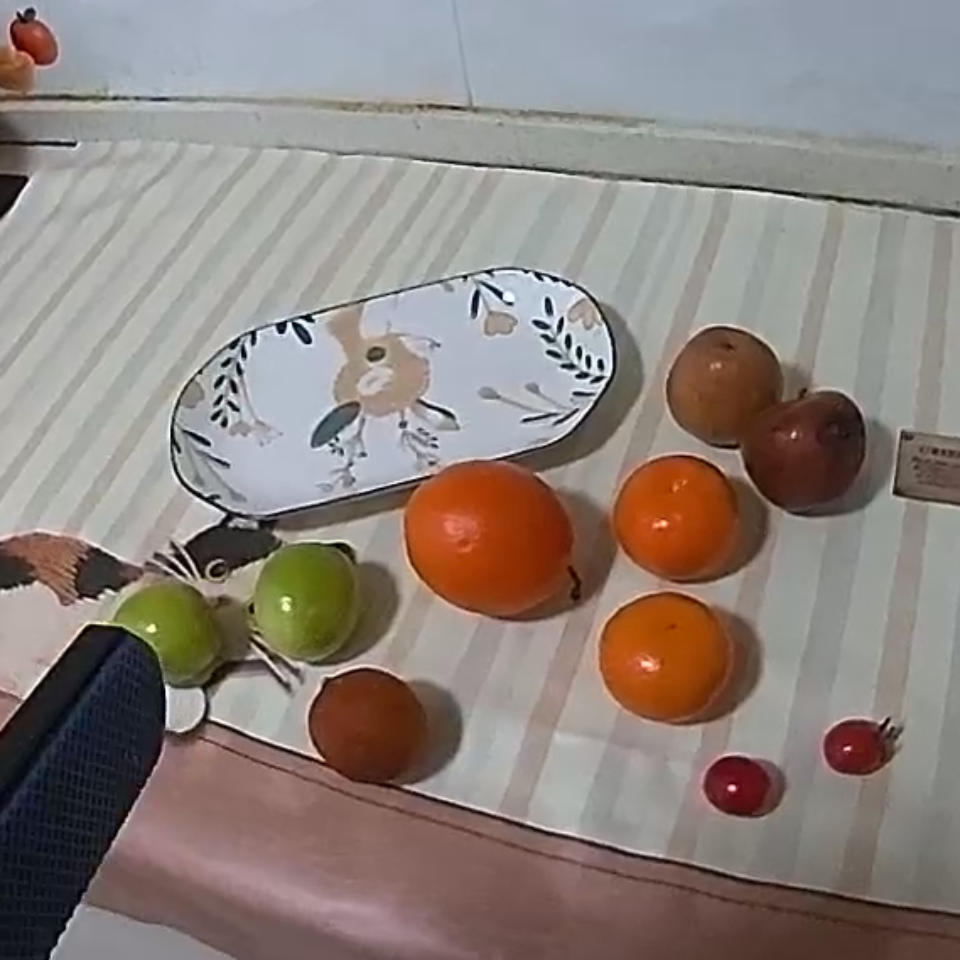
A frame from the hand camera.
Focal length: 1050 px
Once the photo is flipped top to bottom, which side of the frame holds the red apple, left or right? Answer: right
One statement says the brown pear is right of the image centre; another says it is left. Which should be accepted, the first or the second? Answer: the first
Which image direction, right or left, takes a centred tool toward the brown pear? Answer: right
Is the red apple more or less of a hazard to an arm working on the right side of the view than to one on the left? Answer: more
